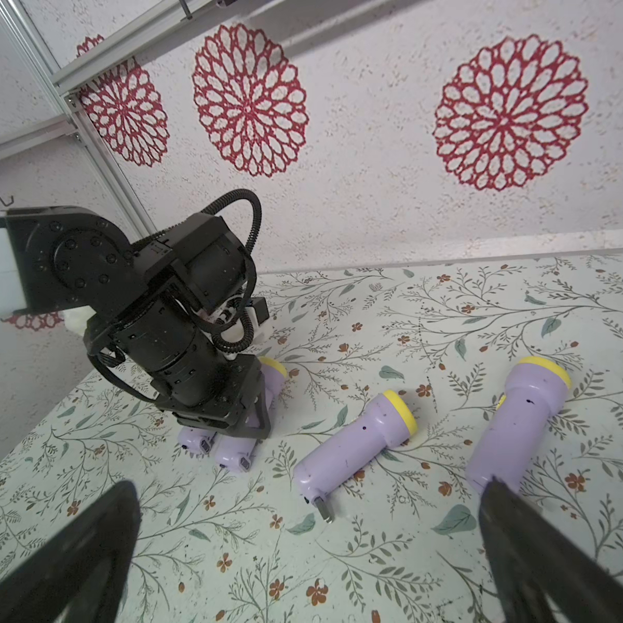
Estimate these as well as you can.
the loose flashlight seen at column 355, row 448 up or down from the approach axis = Down.
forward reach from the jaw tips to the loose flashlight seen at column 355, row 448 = 6.7 inches.
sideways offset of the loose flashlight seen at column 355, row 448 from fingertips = 1.6 inches right.
